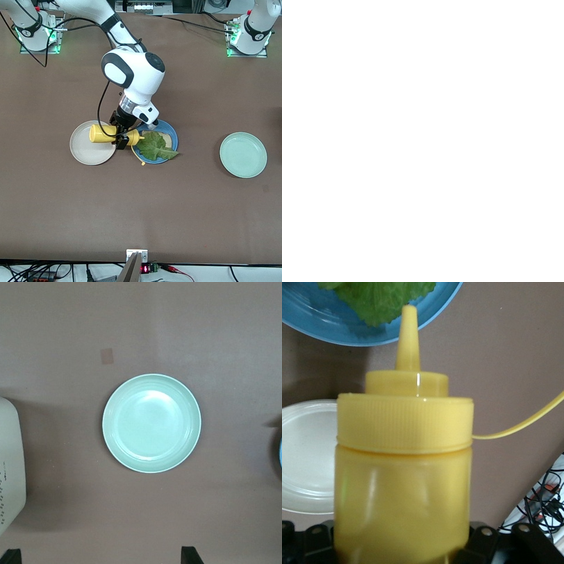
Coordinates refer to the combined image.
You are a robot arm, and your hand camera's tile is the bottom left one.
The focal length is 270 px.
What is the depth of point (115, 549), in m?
0.611
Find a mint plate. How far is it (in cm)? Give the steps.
Position in the image: (151, 423)
Endpoints: (102, 423), (201, 423)
Size in the image = 201 - 102 = 99 px
Actual size ≈ 20.1 cm
Depth = focal length · actual size / size in the image = 270 · 20.1 / 99 = 54.8 cm
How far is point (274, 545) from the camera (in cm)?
63.2
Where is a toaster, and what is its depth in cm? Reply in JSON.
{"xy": [0, 462], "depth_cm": 42.1}
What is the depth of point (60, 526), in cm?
59.4
